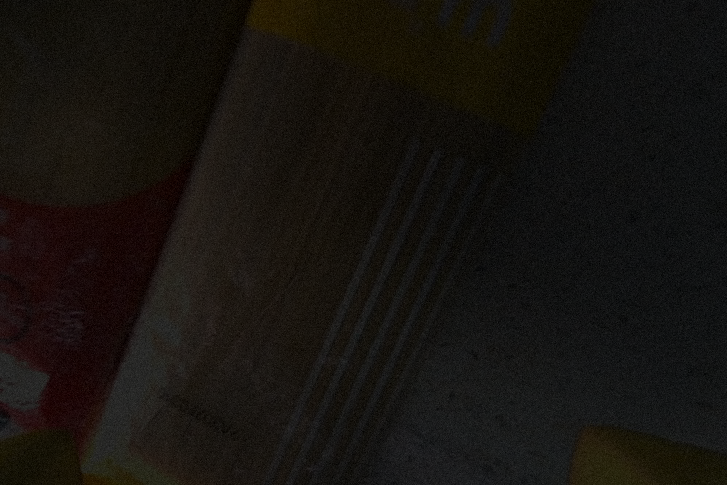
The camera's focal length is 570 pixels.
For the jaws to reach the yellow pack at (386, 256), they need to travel 1.6 cm right, 0.8 cm up and 5.5 cm forward.
